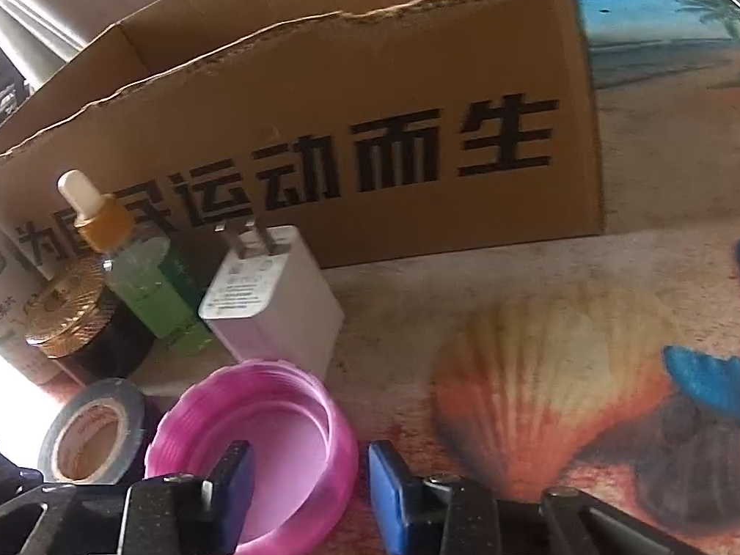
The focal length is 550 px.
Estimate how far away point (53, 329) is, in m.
0.246
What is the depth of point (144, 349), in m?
0.277
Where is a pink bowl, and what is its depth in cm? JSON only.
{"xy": [270, 404], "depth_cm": 18.3}
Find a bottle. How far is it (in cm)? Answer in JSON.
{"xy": [147, 275], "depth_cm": 23.0}
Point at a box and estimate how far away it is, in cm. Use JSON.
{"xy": [380, 83], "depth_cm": 17.4}
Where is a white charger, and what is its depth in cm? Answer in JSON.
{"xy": [270, 305], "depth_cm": 18.8}
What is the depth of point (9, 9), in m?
1.137
